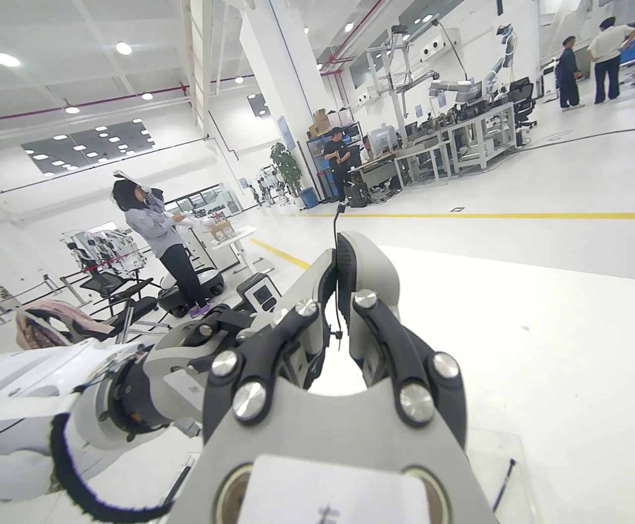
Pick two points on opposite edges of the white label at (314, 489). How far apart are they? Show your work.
True span ≈ 3.5 cm
Opposite edges: (247, 489), (424, 489)
Span in the image = 424 - 247 = 177 px
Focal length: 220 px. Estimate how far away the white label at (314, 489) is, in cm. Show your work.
Depth = focal length * true span / span in the image = 220 * 3.5 / 177 = 4.4 cm
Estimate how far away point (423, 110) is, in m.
4.52
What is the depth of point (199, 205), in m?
6.19
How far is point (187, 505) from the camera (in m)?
0.04
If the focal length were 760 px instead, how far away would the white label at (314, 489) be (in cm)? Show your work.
Depth = focal length * true span / span in the image = 760 * 3.5 / 177 = 15.0 cm
